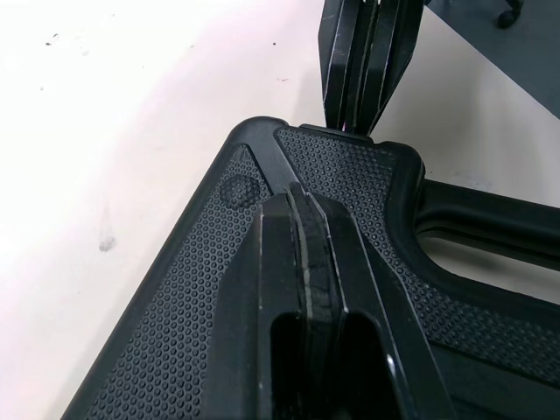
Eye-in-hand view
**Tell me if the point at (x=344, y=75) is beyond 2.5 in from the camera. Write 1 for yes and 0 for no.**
1

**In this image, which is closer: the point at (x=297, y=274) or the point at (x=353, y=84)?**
point at (x=297, y=274)

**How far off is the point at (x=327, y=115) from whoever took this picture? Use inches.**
5.3

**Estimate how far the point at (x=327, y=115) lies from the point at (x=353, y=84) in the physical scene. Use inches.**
0.6

